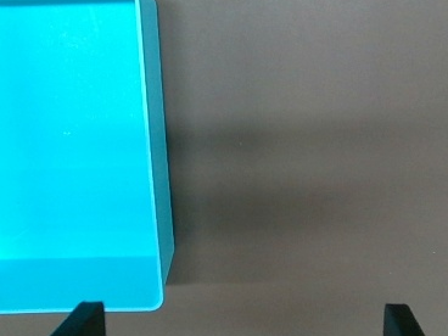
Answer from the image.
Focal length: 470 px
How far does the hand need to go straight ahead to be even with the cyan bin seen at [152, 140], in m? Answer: Approximately 0.285m
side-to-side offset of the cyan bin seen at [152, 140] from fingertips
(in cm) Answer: Left: 10.7cm
